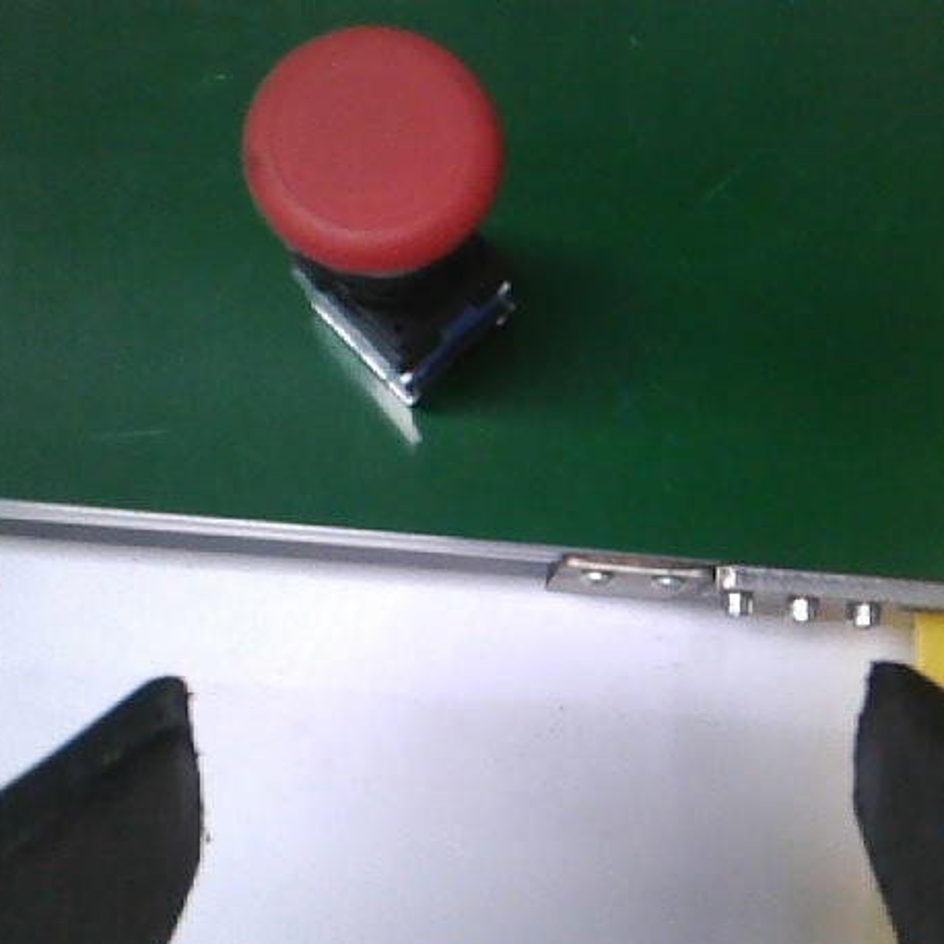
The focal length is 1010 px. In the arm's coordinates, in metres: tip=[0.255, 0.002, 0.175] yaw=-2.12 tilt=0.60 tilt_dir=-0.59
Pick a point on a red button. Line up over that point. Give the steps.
Red button: pixel (372, 128)
Going straight down, the gripper lands at: (531, 734)
Gap right in the picture ≈ -0.023 m
Gap up in the picture ≈ 0.088 m
Picture right, in the arm's axes = (cos(yaw), sin(yaw)) = (cos(-2.12), sin(-2.12)) = (-0.522, -0.853)
Picture up, in the arm's axes = (-sin(yaw), cos(yaw)) = (0.853, -0.522)
Move = gap right * picture right + gap up * picture up = -0.023 * (-0.522, -0.853) + 0.088 * (0.853, -0.522) = (0.087, -0.026) m
Target = tip + move = (0.255, 0.002) + (0.087, -0.026) = (0.342, -0.024) m
Length of the move = sqrt(0.087^2 + (-0.026)^2) = 0.091 m
Lined up before moving (within 0.02 m)? 0.091 >= 0.02, so no
